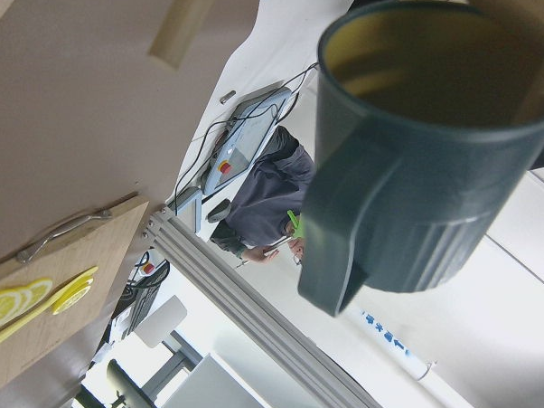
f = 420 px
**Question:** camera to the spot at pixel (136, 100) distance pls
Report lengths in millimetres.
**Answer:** 408 mm

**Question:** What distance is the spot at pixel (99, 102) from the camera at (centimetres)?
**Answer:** 36.4 cm

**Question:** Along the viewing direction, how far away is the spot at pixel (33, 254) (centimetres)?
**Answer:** 43.3 cm

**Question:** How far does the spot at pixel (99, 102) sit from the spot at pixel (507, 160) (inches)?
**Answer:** 13.2 in

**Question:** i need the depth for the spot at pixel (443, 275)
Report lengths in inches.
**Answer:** 6.8 in

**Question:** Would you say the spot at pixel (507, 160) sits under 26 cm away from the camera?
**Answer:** yes

